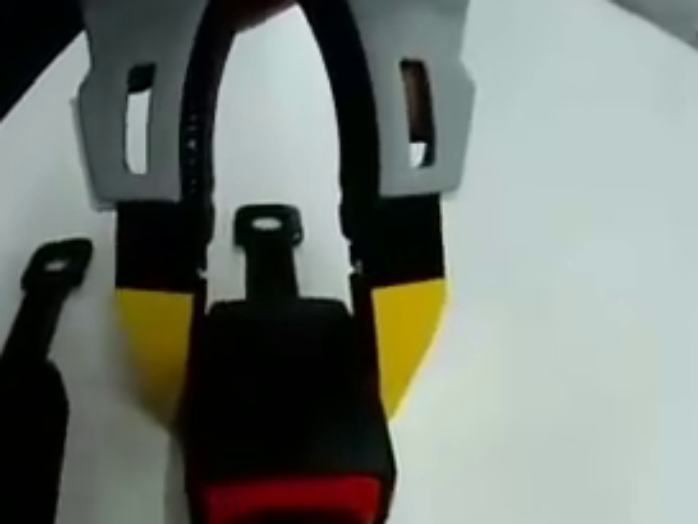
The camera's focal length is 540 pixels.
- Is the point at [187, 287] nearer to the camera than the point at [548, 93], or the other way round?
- It looks like the point at [187, 287] is nearer.
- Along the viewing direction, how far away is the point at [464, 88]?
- About 14.2 cm.
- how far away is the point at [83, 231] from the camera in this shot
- Approximately 23.5 cm.
